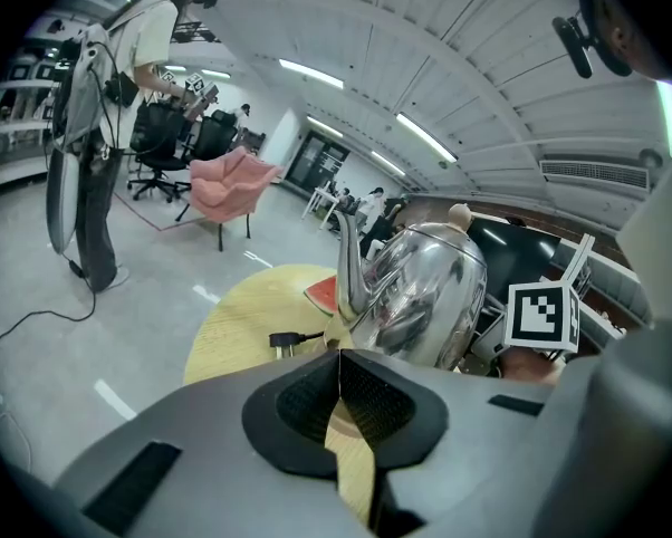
Q1. Estimate depth: the black plug at pixel <285, 342>. In m, please. Number only.
A1. 0.19

Q2. Of the spot at pixel <308, 295> and the spot at pixel <337, 179>, which has the smaller depth?
A2. spot at pixel <308, 295>

Q3. Which is farther away in this picture, the spot at pixel <462, 174> or the spot at pixel <384, 415>?
A3. spot at pixel <462, 174>

Q4. Is the spot at pixel <219, 366> nearer to the camera than the spot at pixel <372, 203>, or the other way round?
A4. spot at pixel <219, 366>

Q5. The spot at pixel <432, 207> is how far from the camera in m? Number only.
A5. 4.43

